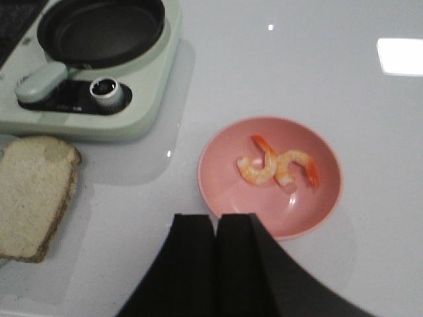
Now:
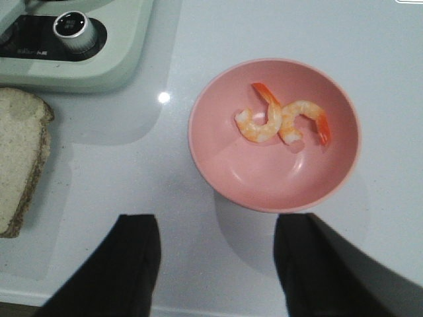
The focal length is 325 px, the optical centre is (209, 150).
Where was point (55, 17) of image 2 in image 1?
[90, 81]
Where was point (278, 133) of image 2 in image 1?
[274, 176]
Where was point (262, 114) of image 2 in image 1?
[259, 161]
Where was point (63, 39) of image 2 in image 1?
[96, 98]
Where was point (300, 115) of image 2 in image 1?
[292, 162]
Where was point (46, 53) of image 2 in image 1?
[81, 108]
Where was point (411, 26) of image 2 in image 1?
[385, 92]
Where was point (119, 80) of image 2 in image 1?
[139, 131]
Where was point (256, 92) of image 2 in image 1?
[255, 142]
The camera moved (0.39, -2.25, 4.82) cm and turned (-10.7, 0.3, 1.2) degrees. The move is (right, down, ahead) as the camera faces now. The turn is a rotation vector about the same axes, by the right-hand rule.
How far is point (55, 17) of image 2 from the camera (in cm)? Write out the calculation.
Match in image 1: (90, 81)
Lens distortion: small
Without the rotation = (90, 81) rotated by (10.7, -0.3, -1.2) degrees = (79, 17)
Parallax in x = 79 - 55 = 24 px
Pixels from centre = 79 - 209 = -130 px
Depth = (focal length × move right - pixels from centre × move ahead) / parallax = (325 × 0.39 - (-130) × 4.82) / 24 = (126.75 - (-626.6)) / 24 = 753.35 / 24 = 31.4 cm
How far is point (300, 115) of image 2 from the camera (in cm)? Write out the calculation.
Match in image 1: (292, 162)
Lens distortion: small
Without the rotation = (292, 162) rotated by (10.7, -0.3, -1.2) degrees = (291, 99)
Parallax in y = 99 - 115 = -16 px
Pixels from centre = 99 - 150 = -51 px
Depth = (focal length × move down - pixels from centre × move ahead) / parallax = (325 × (-2.25) - (-51) × 4.82) / (-16) = (-731.25 - (-245.82)) / (-16) = -485.43 / (-16) = 30.3 cm
